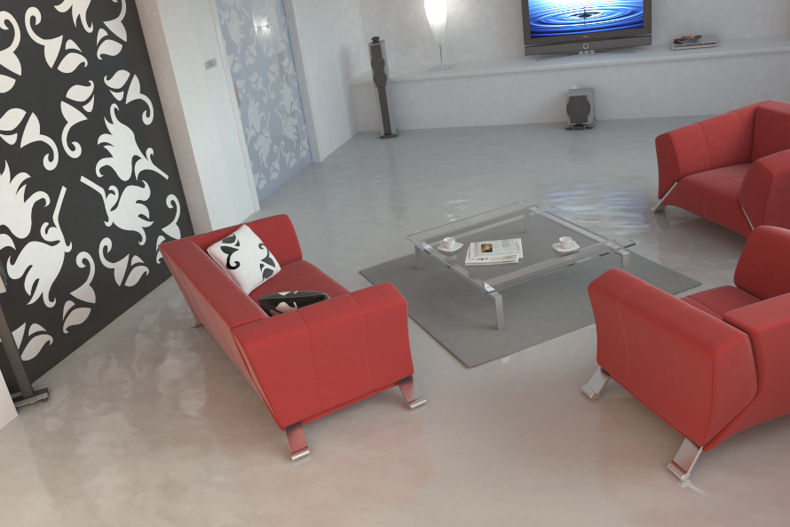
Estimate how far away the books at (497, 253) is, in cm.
526.0
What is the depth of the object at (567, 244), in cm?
514.5
